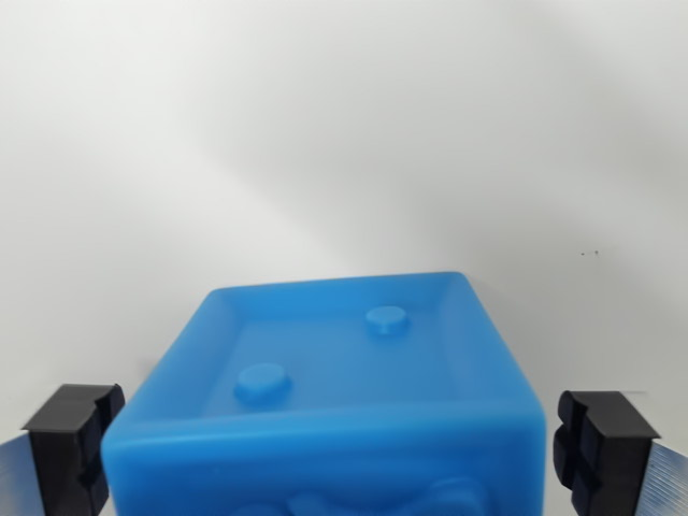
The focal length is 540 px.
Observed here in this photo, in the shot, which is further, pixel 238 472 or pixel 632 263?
pixel 632 263

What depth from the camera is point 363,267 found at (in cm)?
11.0

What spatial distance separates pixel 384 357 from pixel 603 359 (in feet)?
0.189

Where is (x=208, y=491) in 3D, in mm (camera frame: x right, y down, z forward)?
(-18, 29, 69)

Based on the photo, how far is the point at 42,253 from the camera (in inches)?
4.26

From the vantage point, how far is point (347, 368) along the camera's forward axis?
3.26 inches

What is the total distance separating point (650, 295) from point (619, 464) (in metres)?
0.041

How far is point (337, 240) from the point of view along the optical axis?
10.8 centimetres

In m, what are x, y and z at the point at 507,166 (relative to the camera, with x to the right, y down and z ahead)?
(0.030, -0.018, 0.104)

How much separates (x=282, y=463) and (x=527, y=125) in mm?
73

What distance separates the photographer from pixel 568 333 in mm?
114

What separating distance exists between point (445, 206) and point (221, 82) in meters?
0.048

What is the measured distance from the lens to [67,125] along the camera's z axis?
0.101 m

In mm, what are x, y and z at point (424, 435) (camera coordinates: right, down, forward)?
(9, 22, 68)

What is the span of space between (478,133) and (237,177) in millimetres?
47

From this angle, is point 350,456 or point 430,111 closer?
point 350,456

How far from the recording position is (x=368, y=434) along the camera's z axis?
0.068 metres

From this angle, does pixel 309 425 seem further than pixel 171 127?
No

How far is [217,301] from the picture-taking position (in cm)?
10.7

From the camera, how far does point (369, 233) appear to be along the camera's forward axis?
108mm

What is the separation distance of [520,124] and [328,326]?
0.170 ft
